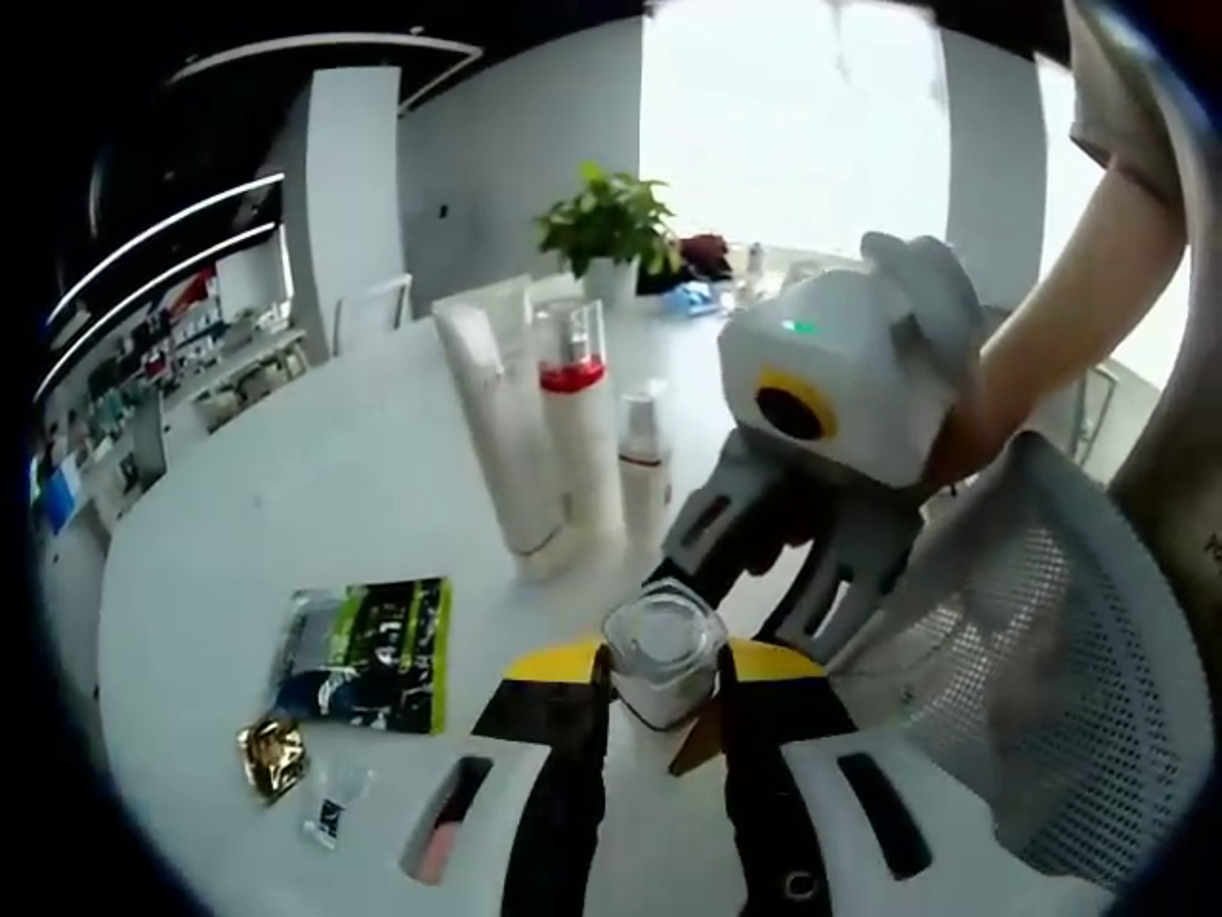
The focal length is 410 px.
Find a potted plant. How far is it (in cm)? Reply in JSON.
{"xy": [608, 230], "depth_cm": 81.1}
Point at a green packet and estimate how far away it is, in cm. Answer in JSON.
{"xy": [363, 658], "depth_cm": 19.2}
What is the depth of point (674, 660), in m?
0.097
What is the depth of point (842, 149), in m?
1.437
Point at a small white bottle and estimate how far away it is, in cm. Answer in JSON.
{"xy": [642, 438], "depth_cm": 22.4}
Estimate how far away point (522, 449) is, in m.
0.205
